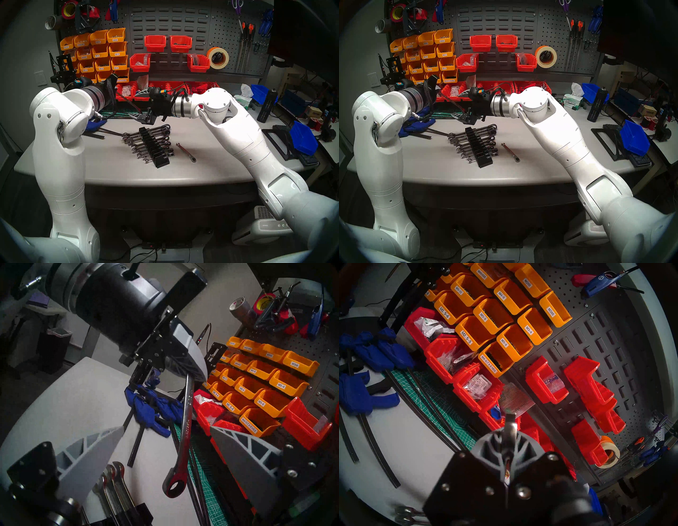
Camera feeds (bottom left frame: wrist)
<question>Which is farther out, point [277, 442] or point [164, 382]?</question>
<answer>point [164, 382]</answer>
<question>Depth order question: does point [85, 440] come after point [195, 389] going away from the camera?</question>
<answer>no</answer>
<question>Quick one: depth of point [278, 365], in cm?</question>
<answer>40.8 centimeters</answer>
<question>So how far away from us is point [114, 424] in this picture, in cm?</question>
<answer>34.4 centimeters</answer>
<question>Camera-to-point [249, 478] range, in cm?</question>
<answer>6.0 centimeters</answer>
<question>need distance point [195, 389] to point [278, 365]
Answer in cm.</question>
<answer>33.3 centimeters</answer>
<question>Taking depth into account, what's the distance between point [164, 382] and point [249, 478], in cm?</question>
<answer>223.4 centimeters</answer>
